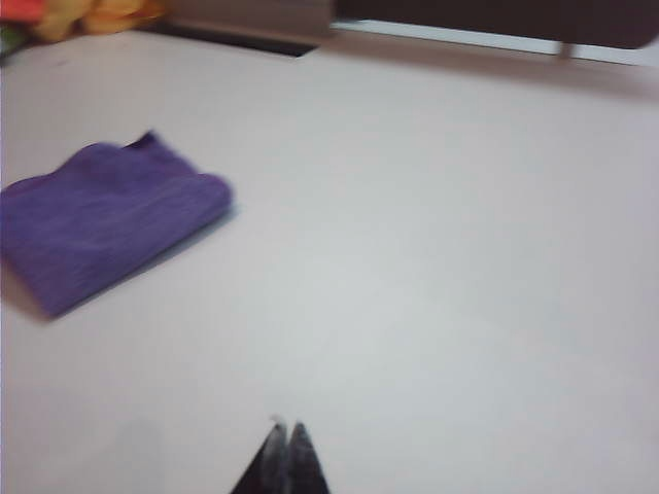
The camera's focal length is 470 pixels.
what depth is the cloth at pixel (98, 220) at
13.7 in

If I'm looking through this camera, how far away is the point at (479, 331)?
10.6 in

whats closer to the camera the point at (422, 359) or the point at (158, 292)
the point at (422, 359)

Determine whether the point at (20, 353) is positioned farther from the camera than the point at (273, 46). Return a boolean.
false

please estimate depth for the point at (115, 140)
18.9 in

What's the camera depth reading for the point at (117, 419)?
9.4 in

